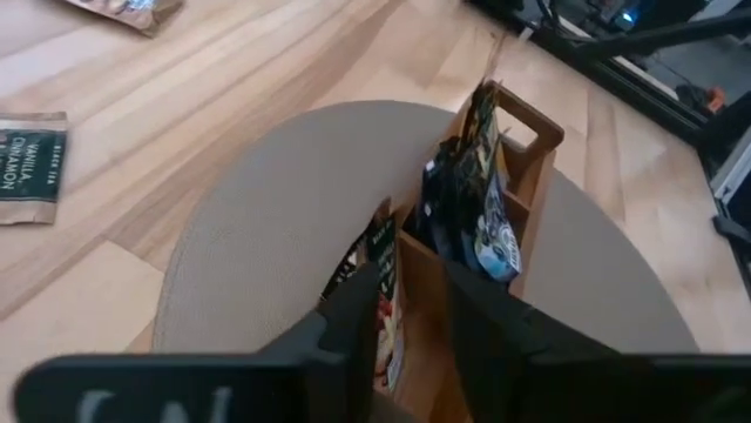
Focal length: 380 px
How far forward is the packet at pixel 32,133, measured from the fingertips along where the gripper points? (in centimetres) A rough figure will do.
About 9 centimetres
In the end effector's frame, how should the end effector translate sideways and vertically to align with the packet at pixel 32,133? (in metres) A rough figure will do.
0.18 metres to the left; 0.03 metres up
